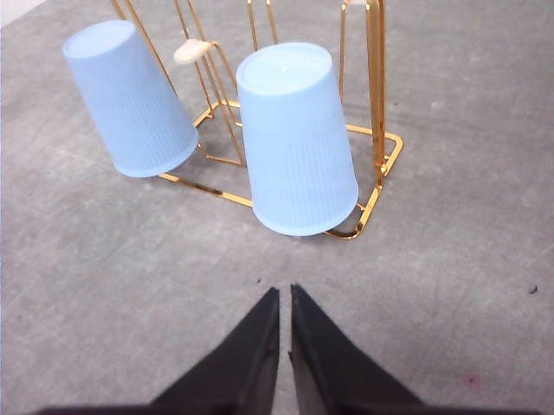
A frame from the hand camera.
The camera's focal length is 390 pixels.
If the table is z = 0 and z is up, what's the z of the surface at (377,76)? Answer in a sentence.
The surface at (377,76) is 0.114 meters above the table.
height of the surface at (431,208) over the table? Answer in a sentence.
Measured up from the table, the surface at (431,208) is at 0.000 meters.
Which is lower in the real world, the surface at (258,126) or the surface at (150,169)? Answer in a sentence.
Of the surface at (258,126) and the surface at (150,169), the surface at (150,169) is lower.
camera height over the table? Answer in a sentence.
The lens's height over the table is 0.268 meters.
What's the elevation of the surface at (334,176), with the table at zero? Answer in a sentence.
The surface at (334,176) is 0.080 meters above the table.
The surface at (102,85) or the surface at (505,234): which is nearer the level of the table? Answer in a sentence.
The one that's lower is the surface at (505,234).
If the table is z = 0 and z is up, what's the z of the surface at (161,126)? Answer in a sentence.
Measured up from the table, the surface at (161,126) is at 0.080 meters.
